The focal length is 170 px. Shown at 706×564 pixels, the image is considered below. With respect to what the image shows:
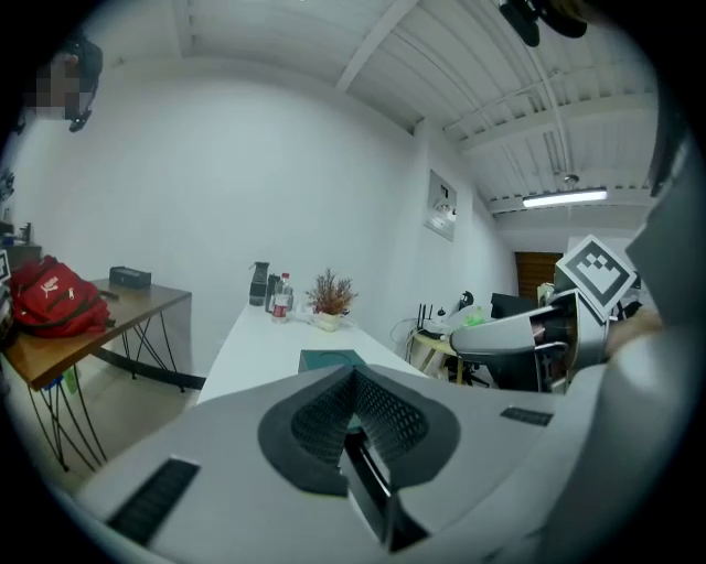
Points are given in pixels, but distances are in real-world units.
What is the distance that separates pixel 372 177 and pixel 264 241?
1.190 metres

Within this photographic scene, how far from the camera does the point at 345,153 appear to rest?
1.362 meters

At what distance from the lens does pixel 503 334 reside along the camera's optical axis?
0.110 m

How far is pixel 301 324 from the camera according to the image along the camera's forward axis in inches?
32.64

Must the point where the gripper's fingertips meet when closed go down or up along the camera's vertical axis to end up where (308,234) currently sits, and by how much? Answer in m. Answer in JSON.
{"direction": "up", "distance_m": 0.434}

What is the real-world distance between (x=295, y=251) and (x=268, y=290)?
44.8cm

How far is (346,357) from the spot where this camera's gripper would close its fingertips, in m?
0.354

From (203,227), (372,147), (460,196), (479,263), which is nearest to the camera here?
(203,227)

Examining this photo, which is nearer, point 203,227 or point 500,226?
point 203,227

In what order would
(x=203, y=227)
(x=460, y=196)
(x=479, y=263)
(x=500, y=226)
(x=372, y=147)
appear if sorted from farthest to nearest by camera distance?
1. (x=500, y=226)
2. (x=479, y=263)
3. (x=460, y=196)
4. (x=372, y=147)
5. (x=203, y=227)

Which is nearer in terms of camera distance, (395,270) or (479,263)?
(395,270)

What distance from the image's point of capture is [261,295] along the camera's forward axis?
0.955m

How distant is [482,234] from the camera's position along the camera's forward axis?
9.274 ft

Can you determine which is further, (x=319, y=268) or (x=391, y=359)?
(x=319, y=268)

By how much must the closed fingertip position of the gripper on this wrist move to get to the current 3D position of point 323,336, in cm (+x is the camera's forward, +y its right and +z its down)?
(62.9, -15.5, 20.4)

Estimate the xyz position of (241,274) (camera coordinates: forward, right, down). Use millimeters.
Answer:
(1079, -838, -44)

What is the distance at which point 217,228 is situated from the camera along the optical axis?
0.970 metres

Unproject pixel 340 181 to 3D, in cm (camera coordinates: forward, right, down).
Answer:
(137.1, -13.9, -90.4)

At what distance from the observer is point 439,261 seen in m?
1.672

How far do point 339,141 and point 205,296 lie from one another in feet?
5.765

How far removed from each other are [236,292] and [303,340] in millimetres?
808

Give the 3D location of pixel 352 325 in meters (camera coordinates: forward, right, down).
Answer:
(1.007, -0.020, 0.277)

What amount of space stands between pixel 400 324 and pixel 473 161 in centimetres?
287.0

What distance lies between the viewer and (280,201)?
3.824 feet

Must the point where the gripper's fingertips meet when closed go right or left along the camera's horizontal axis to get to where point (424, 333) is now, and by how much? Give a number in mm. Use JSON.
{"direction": "right", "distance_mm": 570}

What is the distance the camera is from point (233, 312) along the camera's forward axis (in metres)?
1.063

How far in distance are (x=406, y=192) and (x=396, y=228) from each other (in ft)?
1.513
